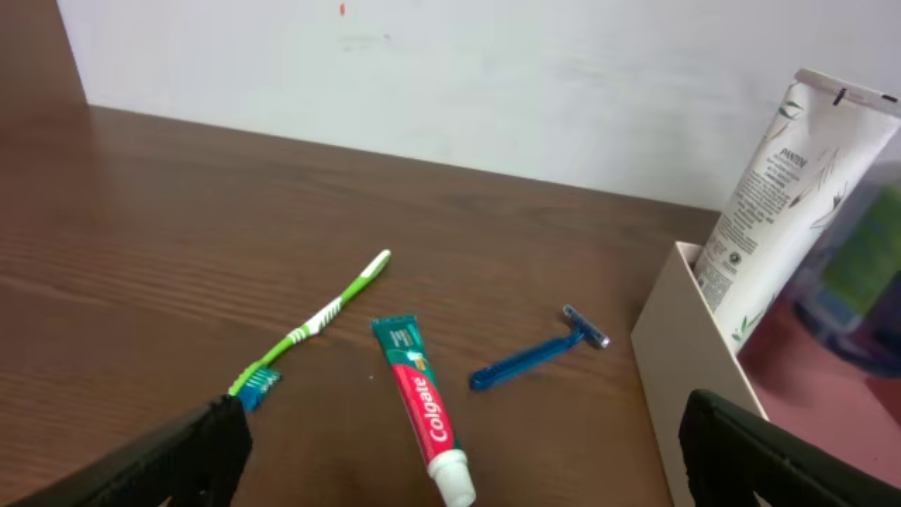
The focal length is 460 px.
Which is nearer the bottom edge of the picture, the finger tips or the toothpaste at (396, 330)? The finger tips are closer to the bottom edge than the toothpaste at (396, 330).
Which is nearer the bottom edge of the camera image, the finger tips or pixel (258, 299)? The finger tips are nearer the bottom of the camera image than pixel (258, 299).
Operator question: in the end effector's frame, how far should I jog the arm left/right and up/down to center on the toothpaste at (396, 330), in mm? Aligning the claw with the toothpaste at (396, 330) in the gripper frame takes 41 mm left and 118 mm down.
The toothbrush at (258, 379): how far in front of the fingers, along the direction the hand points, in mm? About 144 mm.
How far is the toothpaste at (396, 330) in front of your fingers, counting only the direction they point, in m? 0.197 m in the pointing direction.
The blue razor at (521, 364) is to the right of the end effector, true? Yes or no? yes
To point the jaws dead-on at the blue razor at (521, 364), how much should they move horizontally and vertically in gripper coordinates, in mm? To line the gripper up with the blue razor at (521, 364) in its own frame, it should move 47 mm right and 138 mm down.
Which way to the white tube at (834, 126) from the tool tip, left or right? Pretty sure it's right.
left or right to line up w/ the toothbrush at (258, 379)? Left!
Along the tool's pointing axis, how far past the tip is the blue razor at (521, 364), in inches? The blue razor at (521, 364): 7.3 in.
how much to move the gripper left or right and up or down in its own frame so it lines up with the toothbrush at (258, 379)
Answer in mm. It's 119 mm left and 118 mm down in the gripper's frame.
